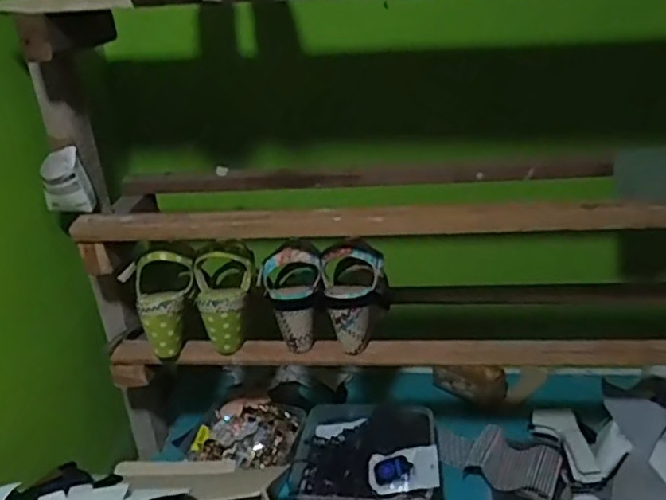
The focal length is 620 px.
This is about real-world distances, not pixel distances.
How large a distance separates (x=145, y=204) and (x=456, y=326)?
1.788 ft

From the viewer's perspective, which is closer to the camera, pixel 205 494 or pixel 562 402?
pixel 205 494

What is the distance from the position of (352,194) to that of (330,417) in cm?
37.3

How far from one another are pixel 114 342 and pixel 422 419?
19.06 inches

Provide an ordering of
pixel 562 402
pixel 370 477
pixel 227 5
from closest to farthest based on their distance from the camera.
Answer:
pixel 370 477 → pixel 227 5 → pixel 562 402

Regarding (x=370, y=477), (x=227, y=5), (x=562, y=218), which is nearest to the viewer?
(x=562, y=218)

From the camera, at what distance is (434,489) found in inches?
33.12

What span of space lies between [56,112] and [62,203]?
0.12 metres

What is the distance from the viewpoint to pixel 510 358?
2.669 feet

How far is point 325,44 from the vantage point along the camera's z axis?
1035 mm

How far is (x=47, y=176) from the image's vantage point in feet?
2.66

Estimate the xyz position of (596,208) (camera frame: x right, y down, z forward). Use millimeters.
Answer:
(308, -48, 732)

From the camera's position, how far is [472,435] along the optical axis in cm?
110.2

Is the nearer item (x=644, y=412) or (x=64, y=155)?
(x=64, y=155)

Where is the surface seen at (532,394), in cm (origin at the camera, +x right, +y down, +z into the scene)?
(35.6, 25.7, 111.3)

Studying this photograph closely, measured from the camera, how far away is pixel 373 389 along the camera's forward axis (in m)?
1.17

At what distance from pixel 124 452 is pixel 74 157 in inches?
20.56

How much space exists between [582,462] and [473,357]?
274 mm

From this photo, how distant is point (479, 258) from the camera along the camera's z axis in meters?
1.04

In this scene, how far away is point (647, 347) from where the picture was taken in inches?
31.50

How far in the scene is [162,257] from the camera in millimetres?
826

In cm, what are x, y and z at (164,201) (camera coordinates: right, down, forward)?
(-26.8, -7.8, 99.4)

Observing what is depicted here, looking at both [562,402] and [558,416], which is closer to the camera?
[558,416]
